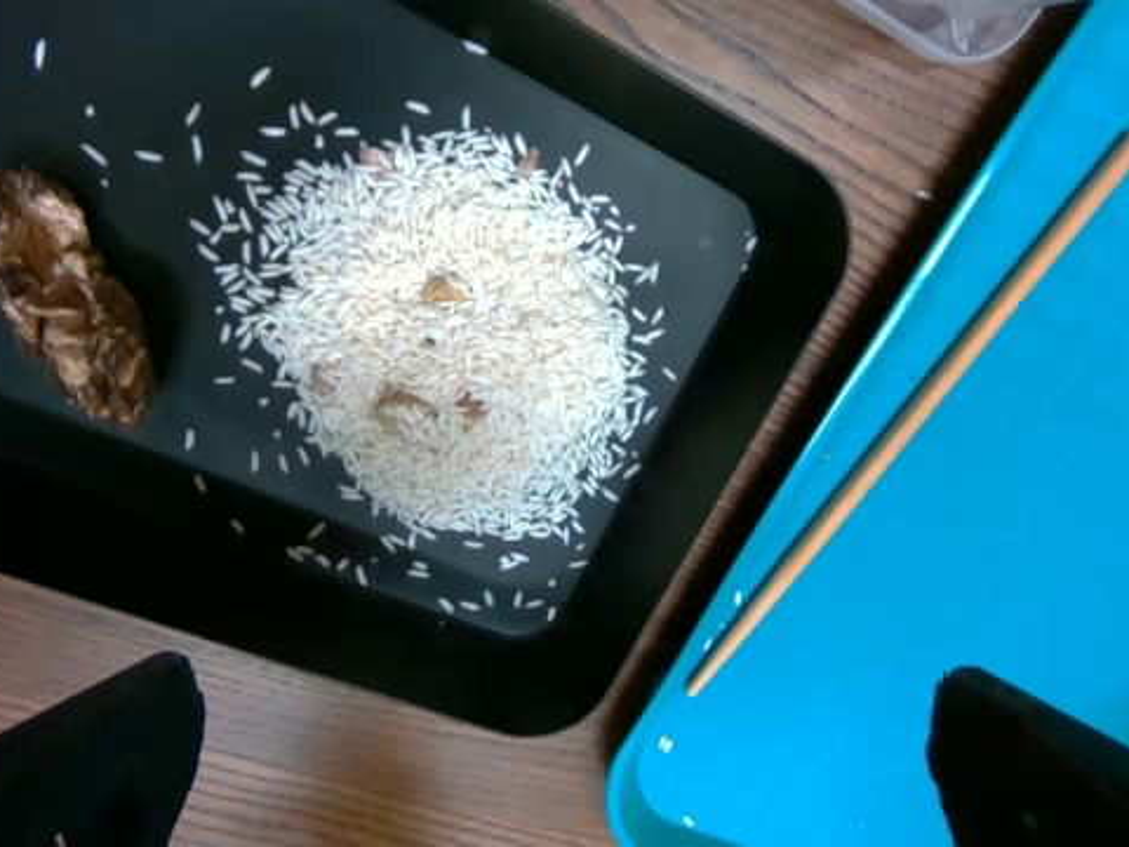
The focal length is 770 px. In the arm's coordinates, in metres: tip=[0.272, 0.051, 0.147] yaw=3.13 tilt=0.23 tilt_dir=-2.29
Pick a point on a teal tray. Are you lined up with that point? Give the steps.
Teal tray: at (1076, 549)
Where the gripper would land: (493, 404)
Offset right in the image ≈ 0.224 m
Offset up in the image ≈ -0.065 m
Image right, in the arm's axes = (cos(yaw), sin(yaw)) = (cos(3.13), sin(3.13)) = (-1.000, 0.012)
Image up, in the arm's axes = (-sin(yaw), cos(yaw)) = (-0.012, -1.000)
Move = offset right × image right + offset up × image up = 0.224 × (-1.000, 0.012) + (-0.065) × (-0.012, -1.000) = (-0.223, 0.068) m
New position = tip + move = (0.272, 0.051) + (-0.223, 0.068) = (0.049, 0.119) m
Distance to move = √((-0.223)² + 0.068²) = 0.233 m
Lined up (within 0.02 m)? 0.233 ≥ 0.02, so no
